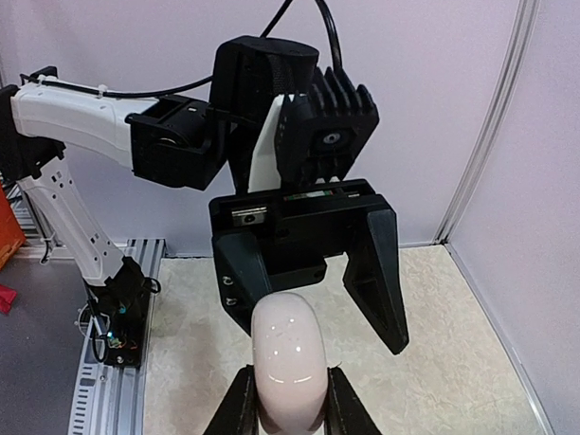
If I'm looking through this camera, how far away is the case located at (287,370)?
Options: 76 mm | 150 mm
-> 76 mm
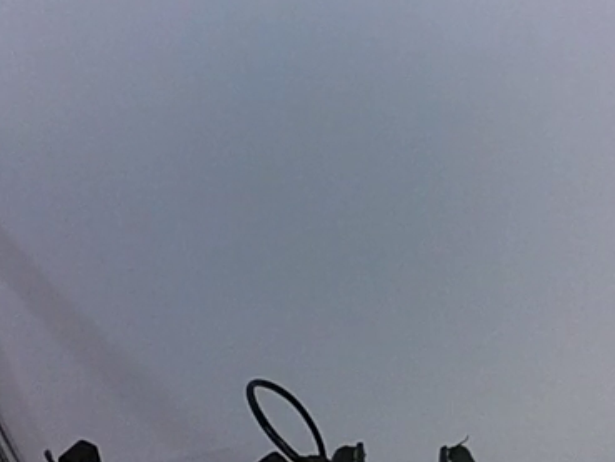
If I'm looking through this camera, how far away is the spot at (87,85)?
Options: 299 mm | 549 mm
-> 549 mm
